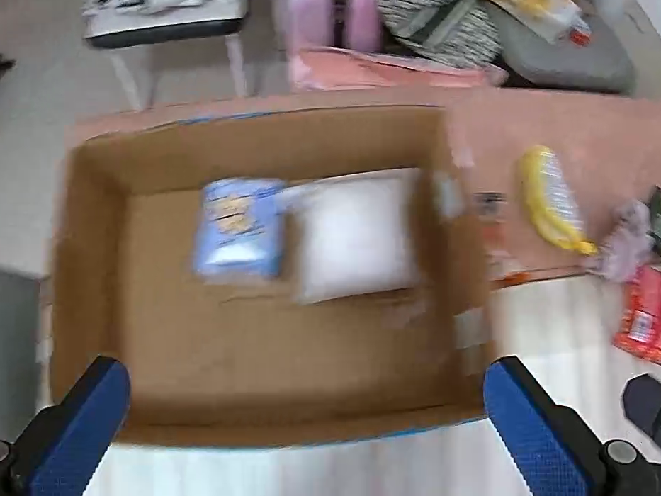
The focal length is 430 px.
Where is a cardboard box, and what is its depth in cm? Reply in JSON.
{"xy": [229, 365], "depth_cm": 39.3}
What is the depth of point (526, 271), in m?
0.417
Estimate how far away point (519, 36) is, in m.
0.897
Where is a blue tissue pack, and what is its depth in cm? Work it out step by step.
Pixel: (240, 219)
Edge pixels: (237, 280), (241, 178)
Size in the image = sqrt((241 - 237)^2 + (280 - 178)^2) = 102 px
True size ≈ 10.0 cm
Depth = focal length * true size / size in the image = 430 * 10.0 / 102 = 42.2 cm
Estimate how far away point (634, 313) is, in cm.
37.3
